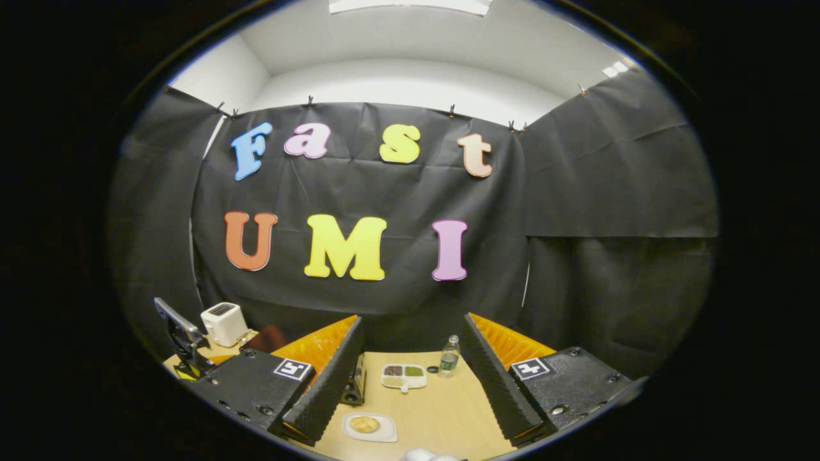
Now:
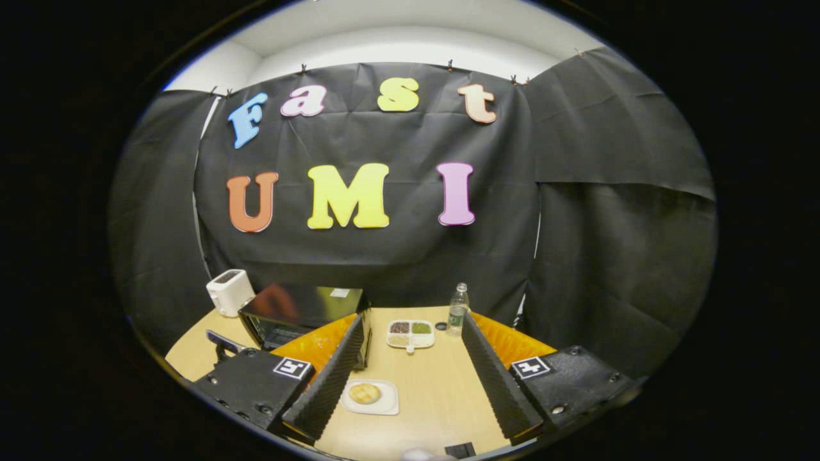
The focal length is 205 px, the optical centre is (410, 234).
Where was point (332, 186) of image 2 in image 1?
[330, 236]
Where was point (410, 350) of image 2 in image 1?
[404, 390]
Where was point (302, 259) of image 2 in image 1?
[298, 303]
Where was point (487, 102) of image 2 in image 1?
[484, 154]
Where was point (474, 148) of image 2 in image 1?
[469, 204]
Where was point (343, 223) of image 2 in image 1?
[340, 273]
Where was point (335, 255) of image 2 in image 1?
[330, 303]
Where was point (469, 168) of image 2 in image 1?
[463, 225]
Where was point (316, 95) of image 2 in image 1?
[320, 135]
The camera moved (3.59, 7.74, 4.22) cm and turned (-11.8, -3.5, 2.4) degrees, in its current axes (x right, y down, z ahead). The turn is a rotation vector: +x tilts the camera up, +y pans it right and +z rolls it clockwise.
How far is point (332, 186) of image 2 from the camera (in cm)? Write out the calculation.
Match in image 1: (330, 236)
Lens distortion: too large to triangulate
Depth ~ 78.8 cm
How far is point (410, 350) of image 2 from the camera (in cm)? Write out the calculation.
Match in image 1: (404, 390)
Lens distortion: too large to triangulate
Depth ~ 53.7 cm
